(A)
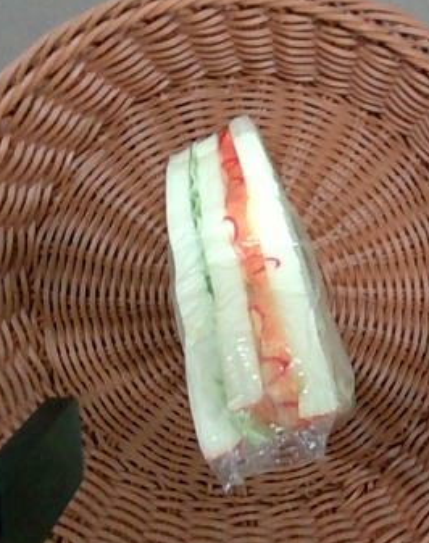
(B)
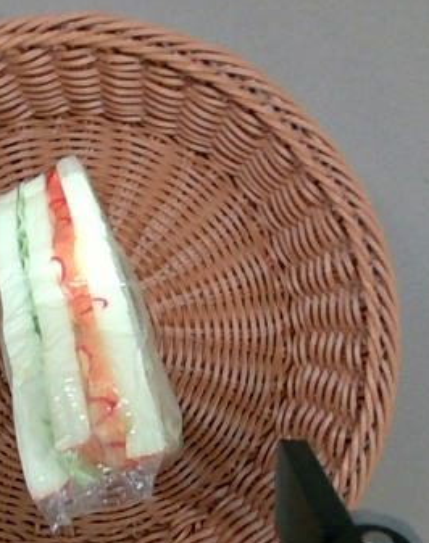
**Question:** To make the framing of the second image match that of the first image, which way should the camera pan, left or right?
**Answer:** left

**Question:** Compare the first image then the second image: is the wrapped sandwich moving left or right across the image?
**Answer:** left

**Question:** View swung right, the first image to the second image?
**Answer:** yes

